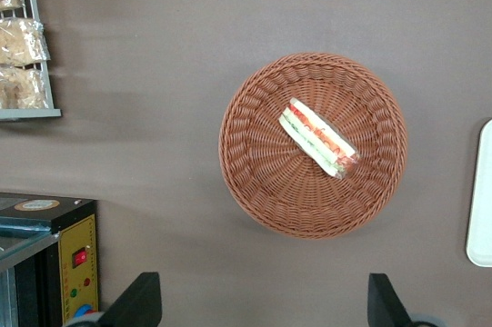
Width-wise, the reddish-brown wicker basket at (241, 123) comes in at 29.0 cm.
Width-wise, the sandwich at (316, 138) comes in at 4.9 cm.
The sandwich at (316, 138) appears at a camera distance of 50.5 cm.
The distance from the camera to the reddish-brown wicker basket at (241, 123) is 57.2 cm.
